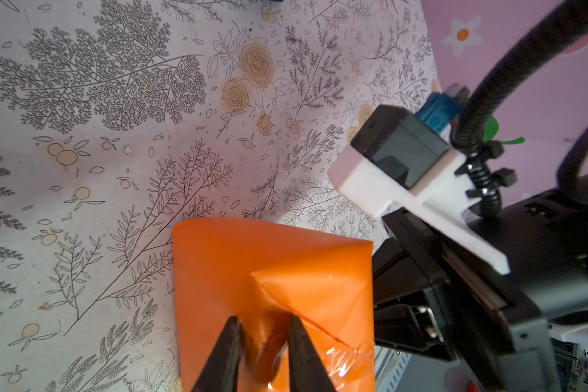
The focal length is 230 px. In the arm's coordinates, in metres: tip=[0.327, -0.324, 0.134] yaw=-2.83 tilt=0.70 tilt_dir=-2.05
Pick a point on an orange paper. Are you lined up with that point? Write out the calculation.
Orange paper: pixel (259, 271)
Where the gripper would land if lowered vertically: (262, 329)
Offset right in the image ≈ -0.003 m
Offset up in the image ≈ 0.023 m
Image right, in the arm's axes = (cos(yaw), sin(yaw)) = (cos(-2.83), sin(-2.83)) = (-0.952, -0.307)
Image up, in the arm's axes = (-sin(yaw), cos(yaw)) = (0.307, -0.952)
Move = offset right × image right + offset up × image up = -0.003 × (-0.952, -0.307) + 0.023 × (0.307, -0.952) = (0.010, -0.021) m
Target = tip + move = (0.327, -0.324) + (0.010, -0.021) = (0.337, -0.345) m
Length of the move = √(0.010² + (-0.021)²) = 0.023 m
Lined up (within 0.02 m)? 0.023 ≥ 0.02, so no
